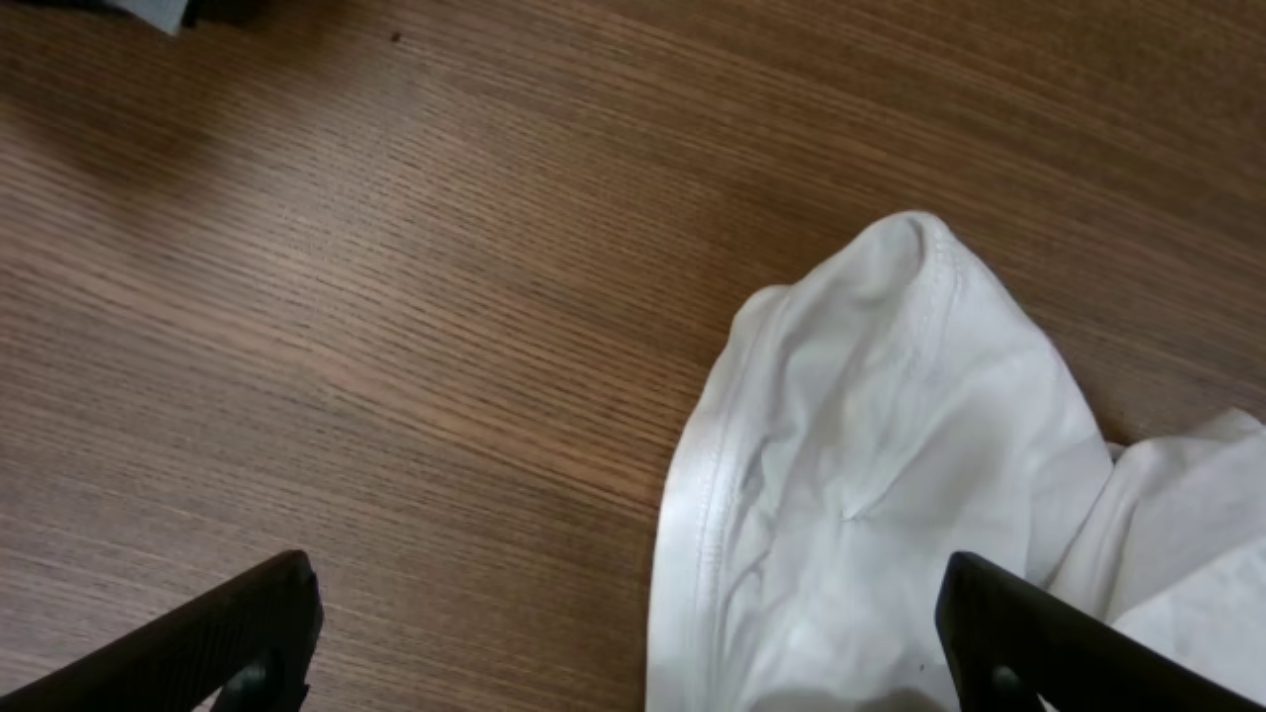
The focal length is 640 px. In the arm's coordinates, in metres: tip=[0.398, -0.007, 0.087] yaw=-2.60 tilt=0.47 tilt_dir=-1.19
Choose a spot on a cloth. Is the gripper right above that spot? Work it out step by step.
Cloth: pixel (895, 445)
Where the gripper would land: (603, 471)
Offset right in the picture ≈ 0.086 m
Offset up in the picture ≈ 0.009 m
Picture right, in the arm's axes = (cos(yaw), sin(yaw)) = (cos(-2.60), sin(-2.60)) = (-0.857, -0.516)
Picture up, in the arm's axes = (-sin(yaw), cos(yaw)) = (0.516, -0.857)
Move = offset right * picture right + offset up * picture up = 0.086 * (-0.857, -0.516) + 0.009 * (0.516, -0.857) = (-0.069, -0.052) m
Goal = tip + move = (0.398, -0.007) + (-0.069, -0.052) = (0.329, -0.059) m
Length of the move = sqrt((-0.069)^2 + (-0.052)^2) = 0.086 m
Lined up (within 0.02 m)? 0.086 >= 0.02, so no
